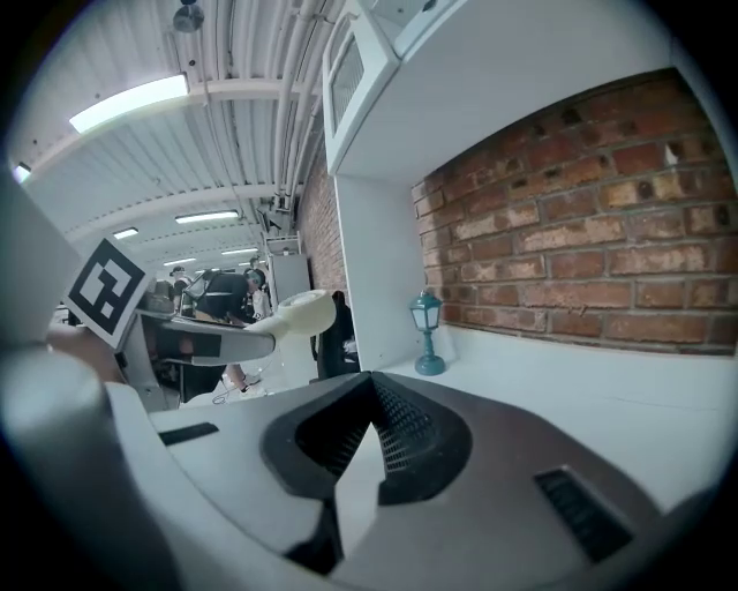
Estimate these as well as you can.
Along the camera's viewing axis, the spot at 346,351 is 33.3 inches out.
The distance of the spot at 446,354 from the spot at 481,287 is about 8.3 inches.
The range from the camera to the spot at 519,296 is 13.5 inches.
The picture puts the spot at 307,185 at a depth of 91.7 inches.
